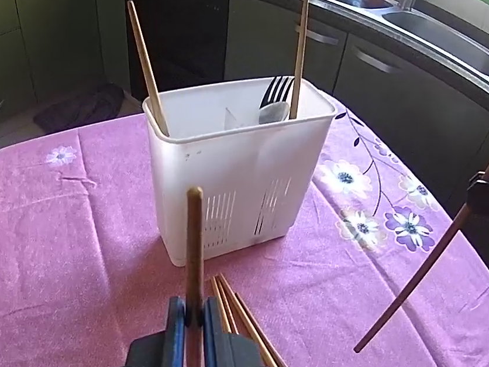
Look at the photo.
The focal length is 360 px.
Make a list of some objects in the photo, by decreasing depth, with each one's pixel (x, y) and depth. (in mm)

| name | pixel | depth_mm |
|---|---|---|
| metal spoon | [276, 112] | 306 |
| black fork | [278, 89] | 290 |
| white plastic basket | [254, 179] | 278 |

